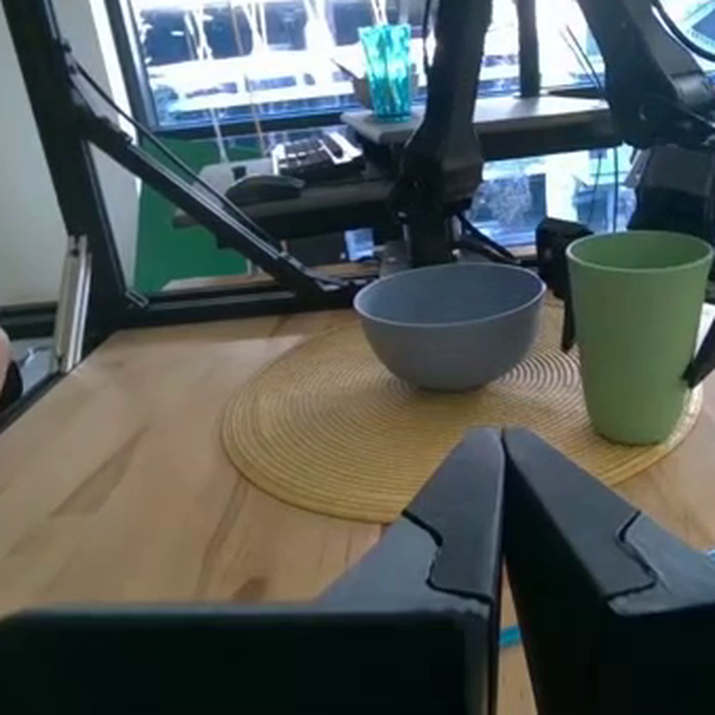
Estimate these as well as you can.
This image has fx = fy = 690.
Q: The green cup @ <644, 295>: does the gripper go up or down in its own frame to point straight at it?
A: Down
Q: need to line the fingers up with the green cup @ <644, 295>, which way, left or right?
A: Right
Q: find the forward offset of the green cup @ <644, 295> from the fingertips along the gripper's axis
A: 275 mm
